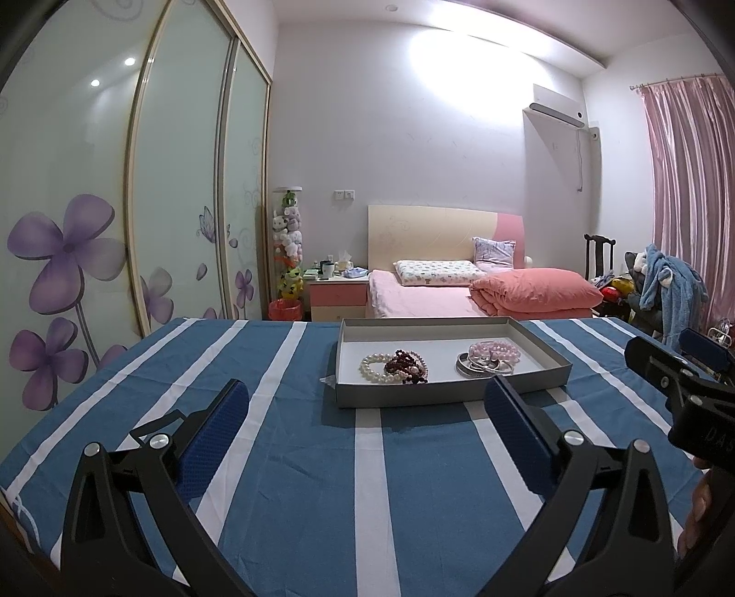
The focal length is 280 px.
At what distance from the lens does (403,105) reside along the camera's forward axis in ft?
6.776

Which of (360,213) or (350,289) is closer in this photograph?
(350,289)

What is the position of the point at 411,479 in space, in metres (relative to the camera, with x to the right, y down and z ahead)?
(0.039, 0.159, 0.209)

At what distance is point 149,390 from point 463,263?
226.6cm

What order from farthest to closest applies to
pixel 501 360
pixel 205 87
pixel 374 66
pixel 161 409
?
1. pixel 374 66
2. pixel 205 87
3. pixel 501 360
4. pixel 161 409

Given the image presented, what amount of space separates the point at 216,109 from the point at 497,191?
2358mm

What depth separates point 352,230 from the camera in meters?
2.349

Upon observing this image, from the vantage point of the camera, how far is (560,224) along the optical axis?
239.7cm

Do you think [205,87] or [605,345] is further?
[205,87]

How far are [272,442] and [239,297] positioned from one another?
169.4 cm

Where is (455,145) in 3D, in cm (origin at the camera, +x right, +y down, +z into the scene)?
(78.8, -135.7, 218.0)

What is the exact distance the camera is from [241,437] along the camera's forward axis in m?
0.247

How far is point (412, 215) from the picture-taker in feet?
7.471

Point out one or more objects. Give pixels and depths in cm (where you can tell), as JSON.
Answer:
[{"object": "pink bead bracelet", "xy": [499, 352]}, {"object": "pink duvet", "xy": [533, 290], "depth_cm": 125.3}, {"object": "shallow grey tray", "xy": [437, 397], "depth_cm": 31.0}, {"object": "dark red bead bracelet", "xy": [404, 365]}, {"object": "bedside cabinet", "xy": [338, 299], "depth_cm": 214.1}, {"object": "white pearl bracelet", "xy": [375, 370]}]

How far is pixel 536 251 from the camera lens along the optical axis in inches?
96.78

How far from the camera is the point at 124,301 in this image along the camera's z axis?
0.677m

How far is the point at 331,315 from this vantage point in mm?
2177

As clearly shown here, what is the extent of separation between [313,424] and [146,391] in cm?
24.9
